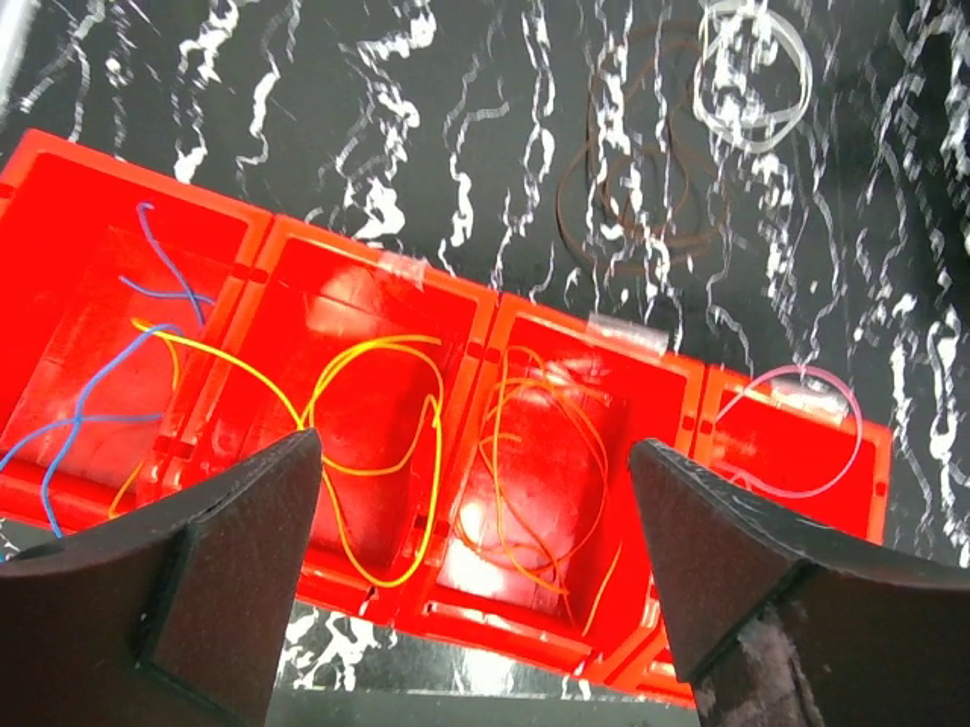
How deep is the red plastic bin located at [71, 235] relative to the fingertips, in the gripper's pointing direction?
Roughly 17.9cm.

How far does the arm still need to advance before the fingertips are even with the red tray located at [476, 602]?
Roughly 3.0cm.

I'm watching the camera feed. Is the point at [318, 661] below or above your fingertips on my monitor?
The point at [318, 661] appears below the fingertips in the photo.

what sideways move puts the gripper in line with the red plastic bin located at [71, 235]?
22.6cm left or so.

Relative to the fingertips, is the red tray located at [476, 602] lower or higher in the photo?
The red tray located at [476, 602] is lower in the photo.

